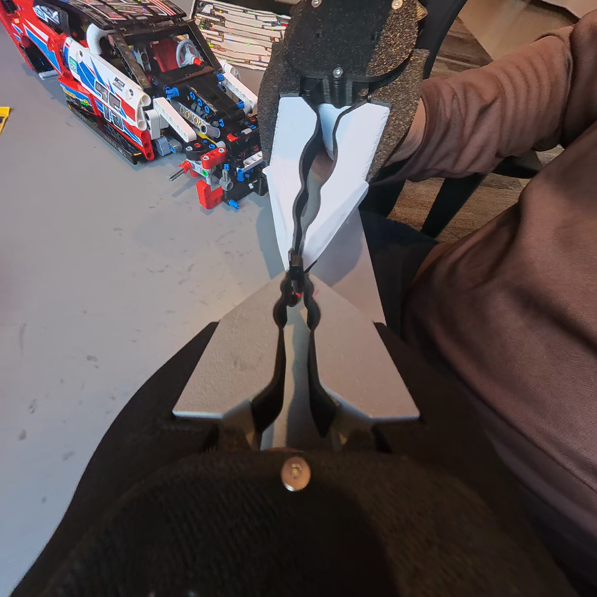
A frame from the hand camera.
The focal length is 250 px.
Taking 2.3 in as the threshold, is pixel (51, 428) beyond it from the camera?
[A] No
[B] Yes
B
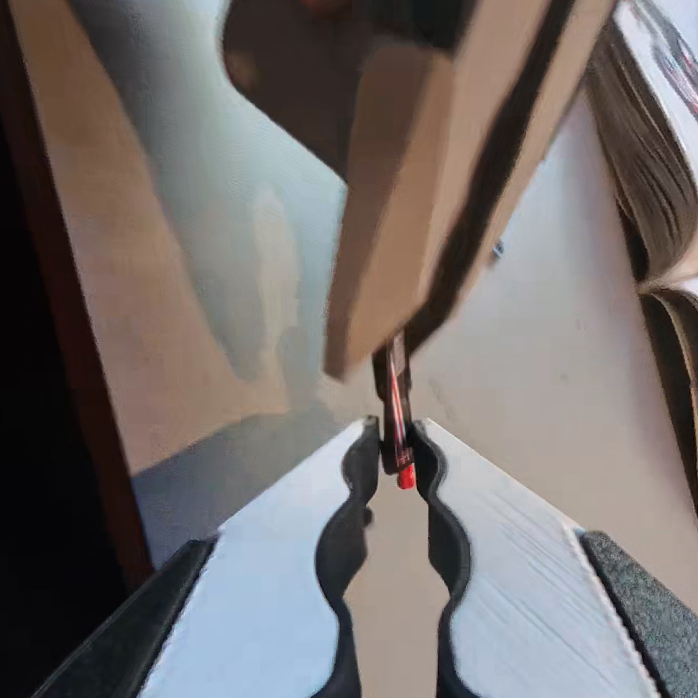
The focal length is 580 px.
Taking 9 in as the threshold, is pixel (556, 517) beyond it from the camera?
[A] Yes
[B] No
B
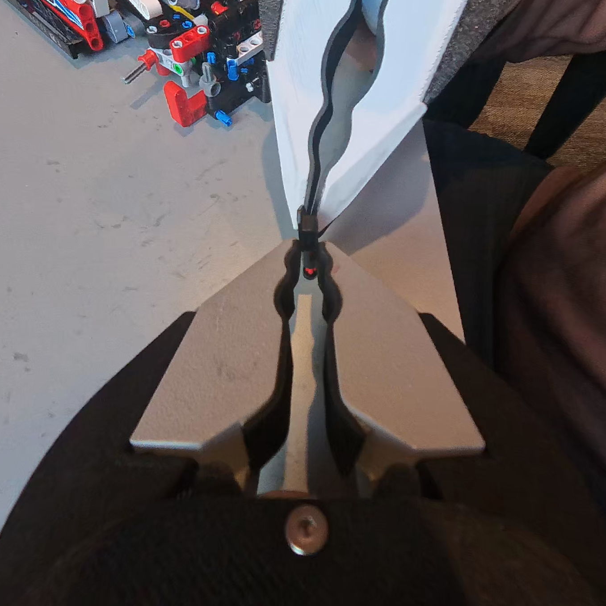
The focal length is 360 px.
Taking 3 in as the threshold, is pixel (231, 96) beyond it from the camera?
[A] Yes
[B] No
A
